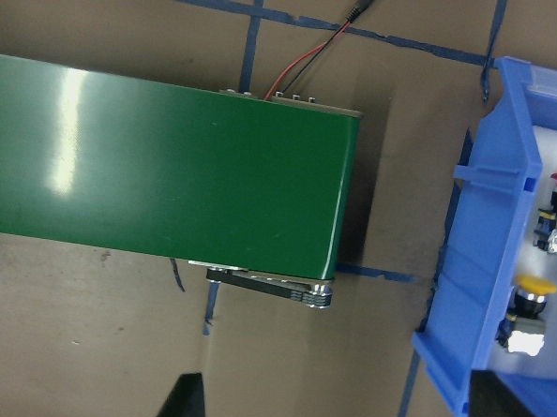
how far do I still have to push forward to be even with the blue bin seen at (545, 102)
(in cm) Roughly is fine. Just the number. 25
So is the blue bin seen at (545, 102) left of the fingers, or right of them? right
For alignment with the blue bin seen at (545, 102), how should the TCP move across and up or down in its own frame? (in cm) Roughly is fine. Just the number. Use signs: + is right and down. (21, -14)
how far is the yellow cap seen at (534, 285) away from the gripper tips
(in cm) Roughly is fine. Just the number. 36
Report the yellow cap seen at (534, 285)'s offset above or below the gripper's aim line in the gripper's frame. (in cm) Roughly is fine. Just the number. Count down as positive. 3
